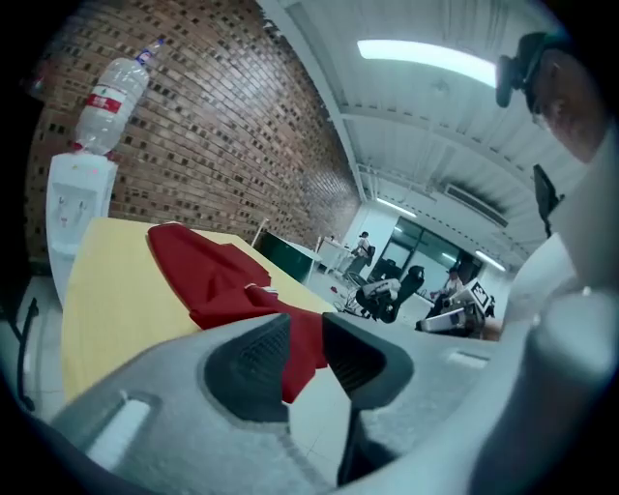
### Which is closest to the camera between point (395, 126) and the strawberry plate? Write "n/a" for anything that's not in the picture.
n/a

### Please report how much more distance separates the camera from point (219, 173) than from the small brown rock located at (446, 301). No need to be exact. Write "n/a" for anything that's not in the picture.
n/a

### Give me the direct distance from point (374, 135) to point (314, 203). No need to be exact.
1.7 m.

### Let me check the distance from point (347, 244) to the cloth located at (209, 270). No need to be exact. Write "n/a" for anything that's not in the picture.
4.8 m.

